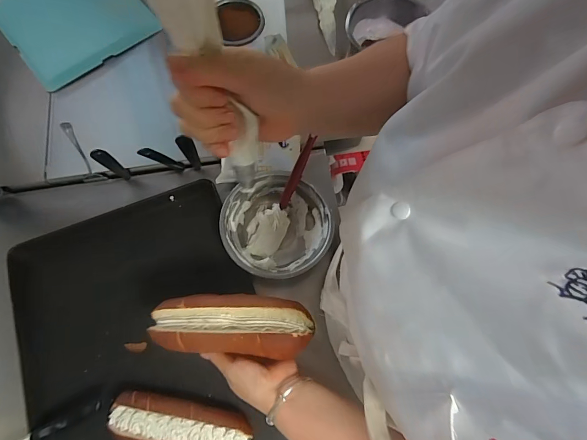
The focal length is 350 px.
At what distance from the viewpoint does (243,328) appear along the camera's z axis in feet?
1.42

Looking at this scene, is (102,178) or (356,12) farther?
(356,12)

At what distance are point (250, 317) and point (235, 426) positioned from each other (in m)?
0.20

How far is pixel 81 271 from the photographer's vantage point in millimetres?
625

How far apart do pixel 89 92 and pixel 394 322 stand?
79.6cm

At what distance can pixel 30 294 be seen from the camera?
0.59 meters

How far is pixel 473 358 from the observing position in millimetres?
202

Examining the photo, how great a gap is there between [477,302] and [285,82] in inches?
8.26

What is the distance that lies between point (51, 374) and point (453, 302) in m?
0.65

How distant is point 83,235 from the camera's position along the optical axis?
62.7cm

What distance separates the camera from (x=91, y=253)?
2.075 ft

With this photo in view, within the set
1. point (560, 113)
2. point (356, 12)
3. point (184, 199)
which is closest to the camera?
point (560, 113)

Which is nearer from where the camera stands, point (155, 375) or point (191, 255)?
point (155, 375)

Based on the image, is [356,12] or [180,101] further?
[356,12]

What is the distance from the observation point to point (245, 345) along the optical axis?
41.4cm

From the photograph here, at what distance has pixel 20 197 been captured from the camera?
69.2 centimetres

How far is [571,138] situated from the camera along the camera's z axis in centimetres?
16.9

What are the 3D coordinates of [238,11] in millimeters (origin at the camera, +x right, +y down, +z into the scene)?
(-125, -468, 774)

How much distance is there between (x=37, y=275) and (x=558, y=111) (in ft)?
2.41

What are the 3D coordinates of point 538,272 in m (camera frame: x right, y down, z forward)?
(0.122, 0.026, 0.181)

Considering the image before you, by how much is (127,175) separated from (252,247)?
0.29 m

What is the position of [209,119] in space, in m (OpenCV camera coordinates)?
(-0.066, -0.078, 0.267)

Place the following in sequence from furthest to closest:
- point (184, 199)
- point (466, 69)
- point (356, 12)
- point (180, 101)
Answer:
point (356, 12), point (184, 199), point (180, 101), point (466, 69)
